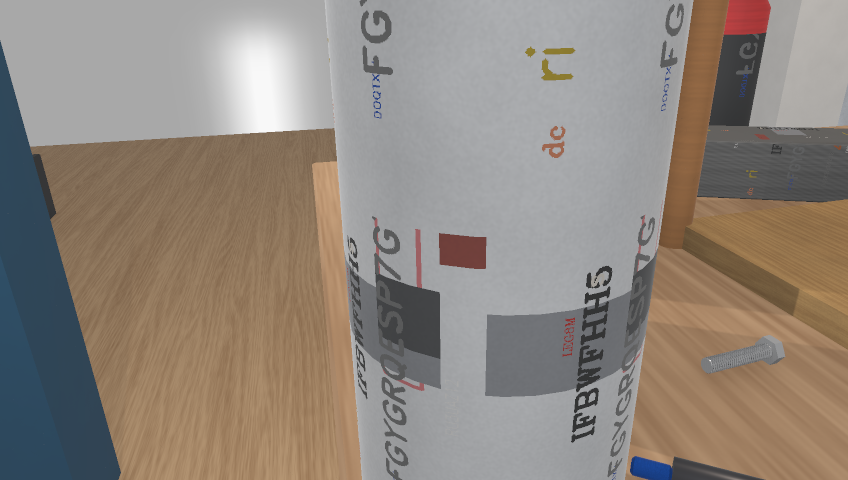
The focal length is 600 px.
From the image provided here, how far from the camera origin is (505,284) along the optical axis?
0.10 metres

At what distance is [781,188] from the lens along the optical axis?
0.39 meters

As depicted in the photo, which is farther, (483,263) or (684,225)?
(684,225)

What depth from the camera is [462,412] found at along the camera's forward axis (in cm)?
11.2

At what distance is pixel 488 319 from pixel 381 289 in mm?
21

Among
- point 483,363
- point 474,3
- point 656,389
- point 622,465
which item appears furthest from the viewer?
point 656,389

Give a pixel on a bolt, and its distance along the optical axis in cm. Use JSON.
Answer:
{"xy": [746, 356], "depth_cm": 22.0}

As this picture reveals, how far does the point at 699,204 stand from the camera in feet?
1.28

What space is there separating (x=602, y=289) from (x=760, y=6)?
0.41 meters

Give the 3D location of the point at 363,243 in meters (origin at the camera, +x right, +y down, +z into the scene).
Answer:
(-0.011, 0.001, 0.112)

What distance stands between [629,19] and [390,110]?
0.04 metres

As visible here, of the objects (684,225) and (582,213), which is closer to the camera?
(582,213)

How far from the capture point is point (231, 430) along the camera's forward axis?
58.21 inches

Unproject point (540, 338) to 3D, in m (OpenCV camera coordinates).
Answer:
(0.020, 0.017, 0.105)

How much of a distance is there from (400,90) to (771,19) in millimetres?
2284

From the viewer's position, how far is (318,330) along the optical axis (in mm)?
1902

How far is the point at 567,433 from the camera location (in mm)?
115

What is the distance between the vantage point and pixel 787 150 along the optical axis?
379mm
